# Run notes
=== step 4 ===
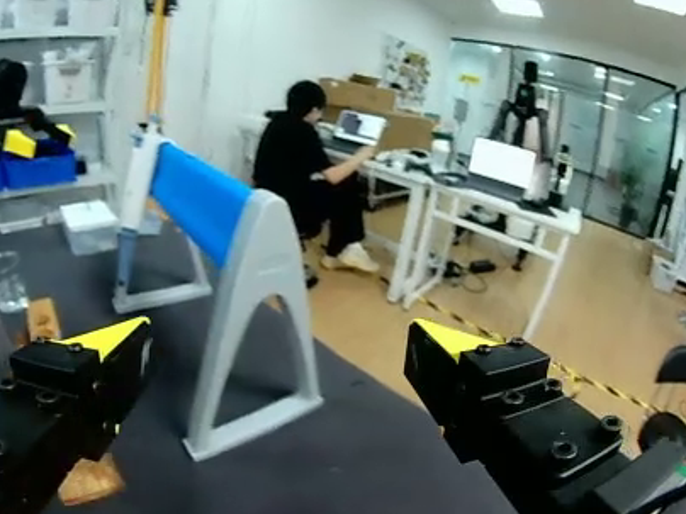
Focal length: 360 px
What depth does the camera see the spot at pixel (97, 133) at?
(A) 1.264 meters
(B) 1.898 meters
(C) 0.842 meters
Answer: (B)
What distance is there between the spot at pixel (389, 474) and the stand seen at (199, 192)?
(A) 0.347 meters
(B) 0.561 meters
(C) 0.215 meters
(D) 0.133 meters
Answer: (A)
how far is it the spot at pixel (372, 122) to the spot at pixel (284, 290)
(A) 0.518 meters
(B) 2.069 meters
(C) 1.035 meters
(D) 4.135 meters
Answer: (B)
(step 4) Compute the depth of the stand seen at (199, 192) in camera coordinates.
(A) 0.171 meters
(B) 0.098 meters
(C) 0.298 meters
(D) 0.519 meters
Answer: (C)
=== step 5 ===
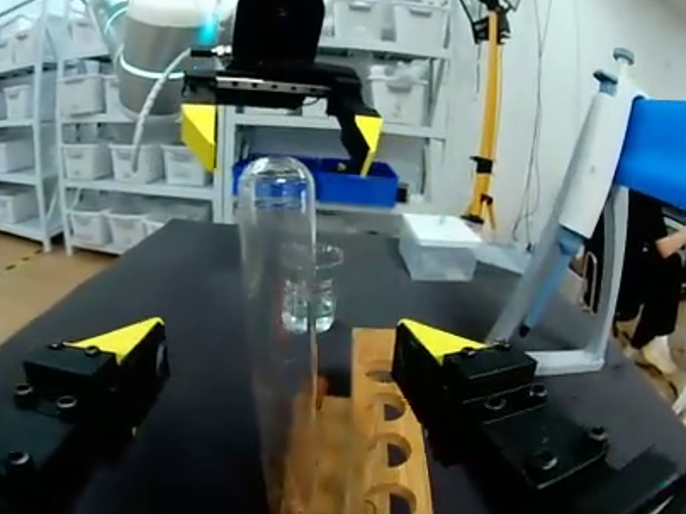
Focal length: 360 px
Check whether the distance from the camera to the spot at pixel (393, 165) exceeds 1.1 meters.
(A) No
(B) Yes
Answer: (B)
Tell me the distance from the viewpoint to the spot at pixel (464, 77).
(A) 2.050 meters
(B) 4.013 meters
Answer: (A)
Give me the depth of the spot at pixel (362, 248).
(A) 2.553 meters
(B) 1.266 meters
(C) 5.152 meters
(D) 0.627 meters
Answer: (D)
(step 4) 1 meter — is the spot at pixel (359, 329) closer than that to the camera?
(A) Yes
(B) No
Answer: (B)
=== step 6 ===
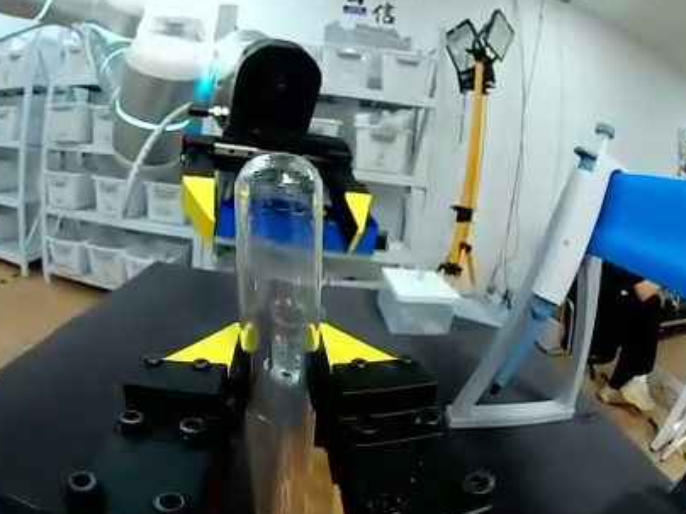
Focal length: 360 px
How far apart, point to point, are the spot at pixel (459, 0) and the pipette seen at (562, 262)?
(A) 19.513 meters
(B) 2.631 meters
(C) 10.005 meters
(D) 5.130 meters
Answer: (B)
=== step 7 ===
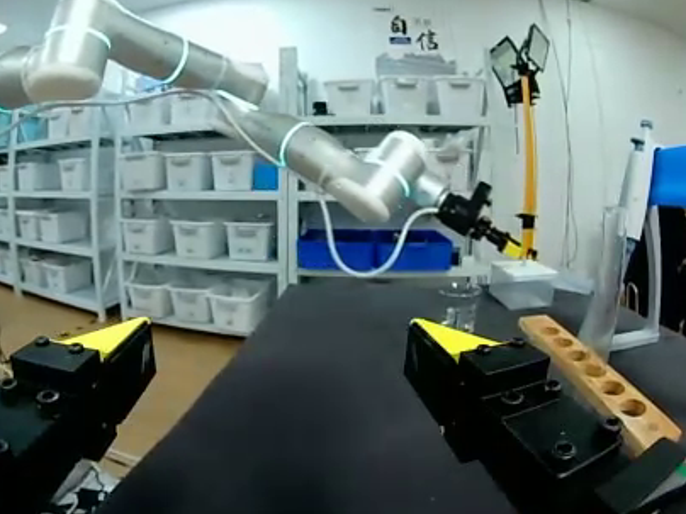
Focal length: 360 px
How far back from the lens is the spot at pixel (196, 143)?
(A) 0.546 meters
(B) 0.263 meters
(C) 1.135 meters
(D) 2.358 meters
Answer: (D)
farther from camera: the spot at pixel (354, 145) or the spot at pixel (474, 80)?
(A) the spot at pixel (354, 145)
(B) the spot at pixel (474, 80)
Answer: (A)
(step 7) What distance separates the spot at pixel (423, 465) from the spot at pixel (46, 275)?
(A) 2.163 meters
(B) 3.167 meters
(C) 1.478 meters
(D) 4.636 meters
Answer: (B)
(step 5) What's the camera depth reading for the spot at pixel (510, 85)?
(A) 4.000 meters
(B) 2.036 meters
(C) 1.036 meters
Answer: (B)
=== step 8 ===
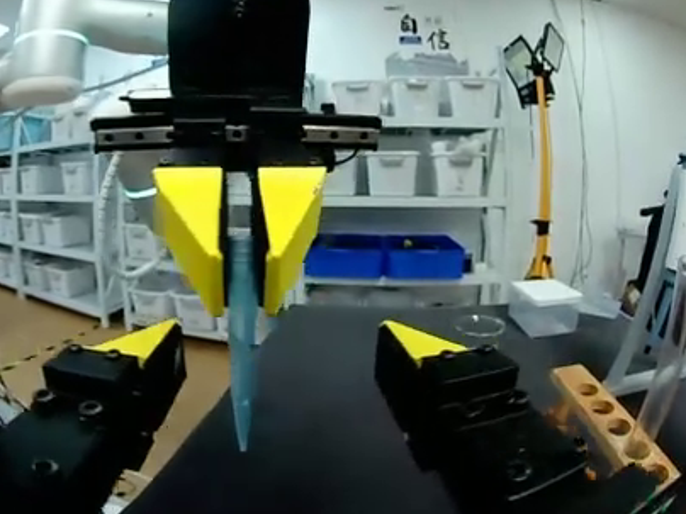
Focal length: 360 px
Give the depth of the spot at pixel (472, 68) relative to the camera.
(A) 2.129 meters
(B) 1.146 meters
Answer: (A)
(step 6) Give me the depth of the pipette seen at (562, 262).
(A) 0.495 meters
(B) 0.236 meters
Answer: (B)
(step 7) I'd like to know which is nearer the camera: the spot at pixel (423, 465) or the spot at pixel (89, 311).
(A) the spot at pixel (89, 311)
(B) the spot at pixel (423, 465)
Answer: (B)
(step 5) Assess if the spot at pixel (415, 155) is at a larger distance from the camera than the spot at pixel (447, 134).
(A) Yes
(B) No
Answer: (A)
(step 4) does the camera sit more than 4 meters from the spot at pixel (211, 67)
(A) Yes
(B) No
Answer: (B)
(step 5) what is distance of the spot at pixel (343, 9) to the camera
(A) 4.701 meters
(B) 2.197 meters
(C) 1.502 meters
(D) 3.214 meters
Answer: (C)
